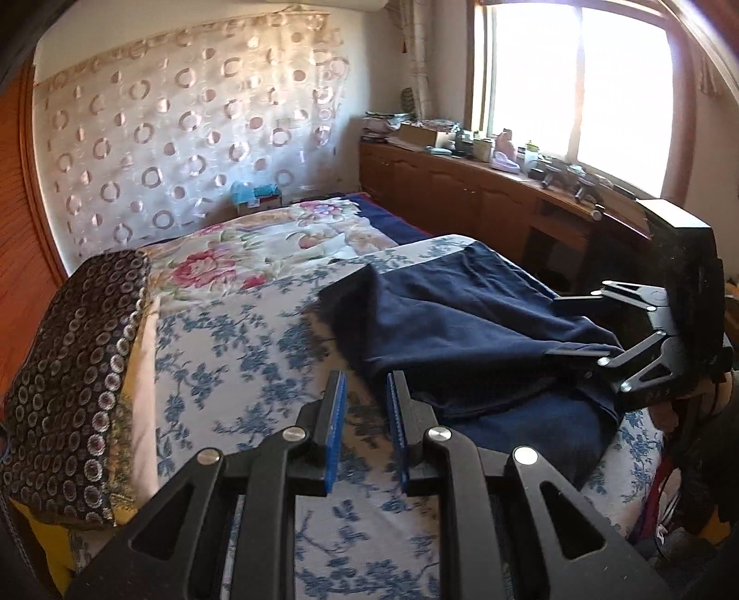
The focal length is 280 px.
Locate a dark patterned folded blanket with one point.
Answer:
(74, 369)

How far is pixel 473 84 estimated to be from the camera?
53.63 inches

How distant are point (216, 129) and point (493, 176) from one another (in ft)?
5.553

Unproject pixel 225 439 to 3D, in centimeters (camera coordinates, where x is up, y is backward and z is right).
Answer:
(-10.9, -19.2, -11.6)

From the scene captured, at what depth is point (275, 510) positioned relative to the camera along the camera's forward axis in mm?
48

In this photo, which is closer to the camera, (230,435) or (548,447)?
(548,447)

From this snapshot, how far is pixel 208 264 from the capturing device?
36.36 inches

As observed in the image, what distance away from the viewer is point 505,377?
21.9 centimetres

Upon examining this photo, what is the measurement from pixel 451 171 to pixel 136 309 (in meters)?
1.591

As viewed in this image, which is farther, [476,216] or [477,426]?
[476,216]

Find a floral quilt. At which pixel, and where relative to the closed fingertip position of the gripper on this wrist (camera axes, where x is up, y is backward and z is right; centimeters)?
[259,249], offset (24.7, -87.1, -40.9)

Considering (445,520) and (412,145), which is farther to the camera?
(412,145)

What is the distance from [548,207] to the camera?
1045mm

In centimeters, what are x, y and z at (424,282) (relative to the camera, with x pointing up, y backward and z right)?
(2.9, -34.4, 7.0)

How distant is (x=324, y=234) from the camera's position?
108.4 centimetres

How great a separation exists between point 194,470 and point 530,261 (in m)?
1.582

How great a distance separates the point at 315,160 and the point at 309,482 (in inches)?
85.00

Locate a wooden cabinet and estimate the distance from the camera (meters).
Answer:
[462,194], 1.418 meters

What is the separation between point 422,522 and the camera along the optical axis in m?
0.153

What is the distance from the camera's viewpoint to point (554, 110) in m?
1.104
